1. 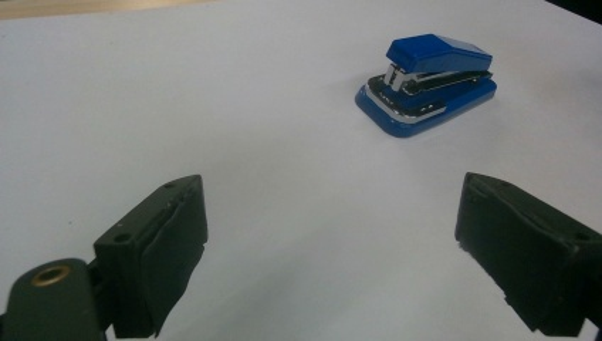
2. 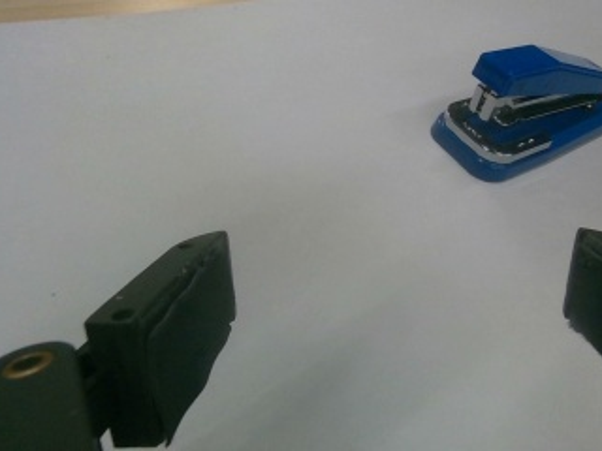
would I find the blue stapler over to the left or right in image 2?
right
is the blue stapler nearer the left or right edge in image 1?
right
